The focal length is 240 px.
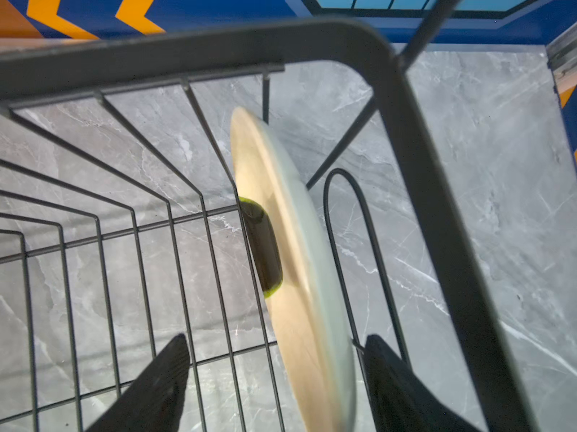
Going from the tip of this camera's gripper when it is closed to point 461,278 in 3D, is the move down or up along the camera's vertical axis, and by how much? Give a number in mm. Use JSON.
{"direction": "up", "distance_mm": 33}

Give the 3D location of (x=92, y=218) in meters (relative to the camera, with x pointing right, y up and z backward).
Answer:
(-0.168, -0.002, -0.202)

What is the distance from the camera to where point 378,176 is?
230 millimetres

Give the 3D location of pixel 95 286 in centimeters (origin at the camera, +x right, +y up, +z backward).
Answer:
(-15.8, -5.4, -19.4)

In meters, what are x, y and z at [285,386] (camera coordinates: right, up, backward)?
(-0.003, -0.126, -0.196)

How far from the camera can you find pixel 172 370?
7.9cm

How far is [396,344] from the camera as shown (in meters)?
0.209

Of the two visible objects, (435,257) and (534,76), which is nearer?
(435,257)

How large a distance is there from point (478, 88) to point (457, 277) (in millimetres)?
279

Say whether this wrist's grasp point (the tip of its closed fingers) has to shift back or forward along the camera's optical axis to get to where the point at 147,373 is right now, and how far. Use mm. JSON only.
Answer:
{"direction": "back", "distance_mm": 23}

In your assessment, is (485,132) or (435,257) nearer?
(435,257)

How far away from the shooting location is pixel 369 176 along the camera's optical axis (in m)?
0.229

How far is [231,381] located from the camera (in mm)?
193

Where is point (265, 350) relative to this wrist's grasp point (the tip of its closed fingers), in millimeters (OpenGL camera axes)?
(-15, -54, -103)

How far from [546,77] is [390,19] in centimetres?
17.6

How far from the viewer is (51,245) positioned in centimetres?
19.5

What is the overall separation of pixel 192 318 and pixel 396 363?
6.55 inches

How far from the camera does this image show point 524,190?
0.790 feet

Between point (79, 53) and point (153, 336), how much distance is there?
19.1 centimetres

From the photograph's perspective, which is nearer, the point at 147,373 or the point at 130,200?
the point at 147,373

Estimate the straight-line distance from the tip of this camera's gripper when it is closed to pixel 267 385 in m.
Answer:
0.127

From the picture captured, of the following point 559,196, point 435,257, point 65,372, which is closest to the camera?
point 435,257

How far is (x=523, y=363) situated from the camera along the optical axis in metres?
0.216

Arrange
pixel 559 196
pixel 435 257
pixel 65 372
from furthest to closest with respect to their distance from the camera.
pixel 559 196, pixel 65 372, pixel 435 257

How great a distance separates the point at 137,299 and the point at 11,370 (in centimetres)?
10.1

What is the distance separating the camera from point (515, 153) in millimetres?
246

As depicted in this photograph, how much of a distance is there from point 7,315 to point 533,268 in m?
0.446
